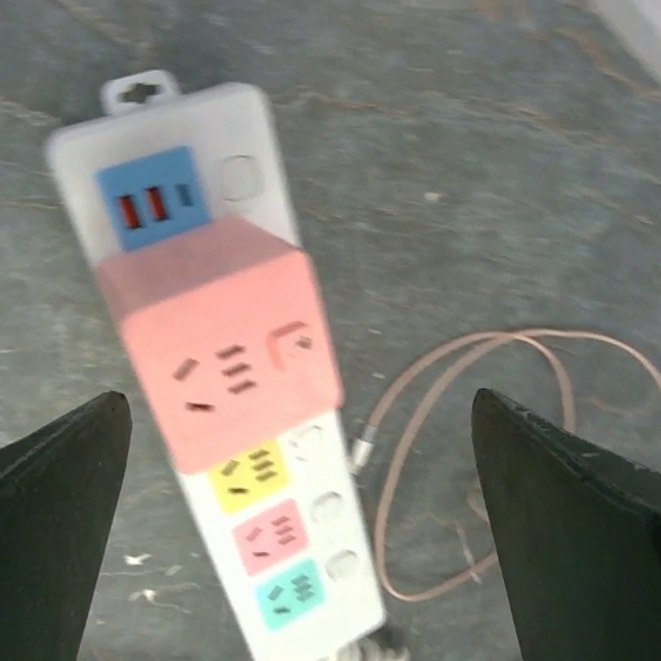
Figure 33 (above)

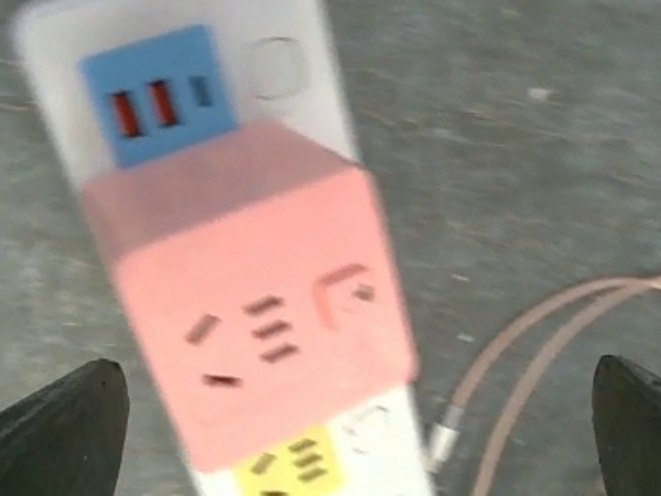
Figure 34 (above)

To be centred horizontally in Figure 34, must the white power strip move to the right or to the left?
Right

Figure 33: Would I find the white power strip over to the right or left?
Left

